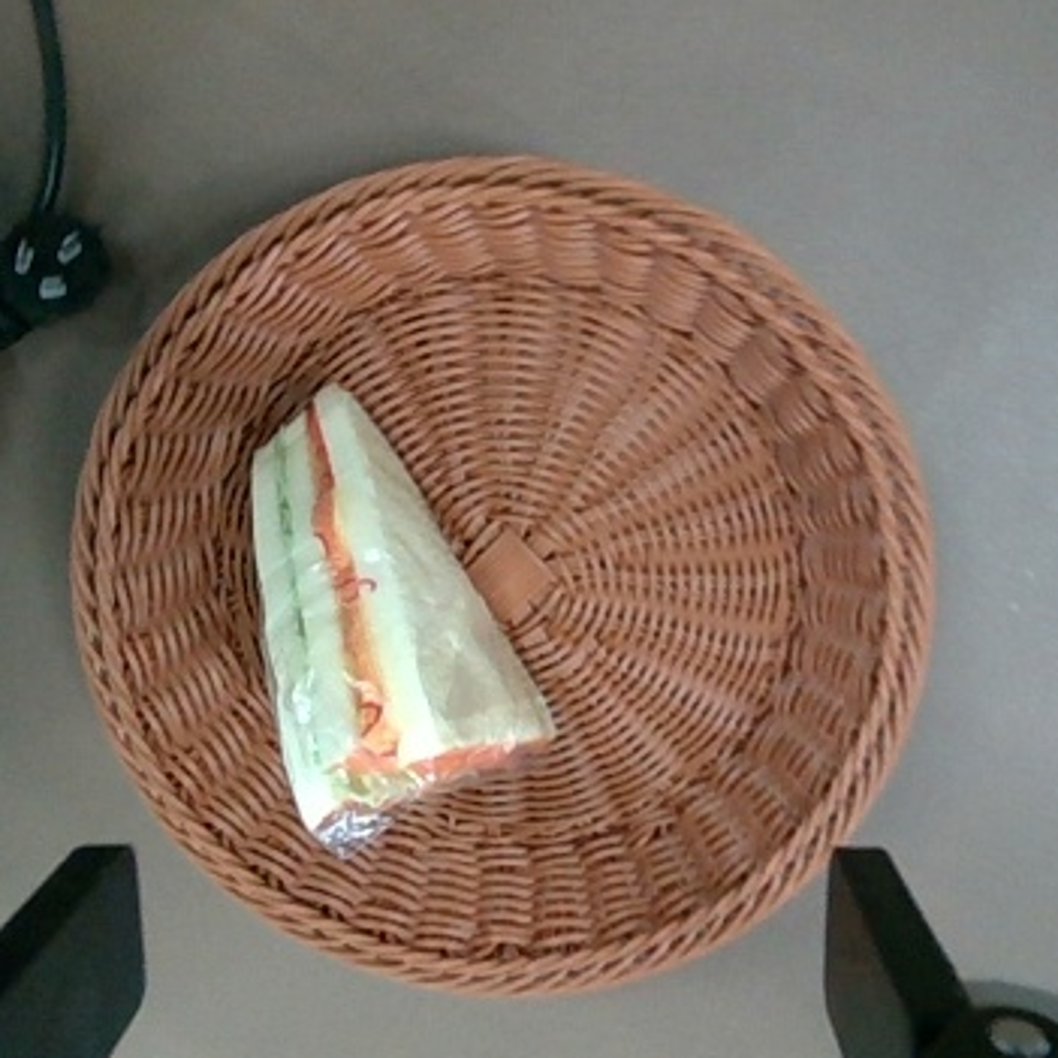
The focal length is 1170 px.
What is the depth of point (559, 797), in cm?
45.1
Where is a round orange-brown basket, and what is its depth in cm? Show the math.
Pixel: (655, 453)
Edges: (73, 577), (929, 577)
Size in pixels = 929 − 73 = 856 px
Real size ≈ 29.0 cm
Depth = focal length × real size ÷ size in pixels = 1170 × 29.0 ÷ 856 = 39.6 cm
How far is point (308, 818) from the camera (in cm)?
33.5
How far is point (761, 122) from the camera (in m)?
0.415
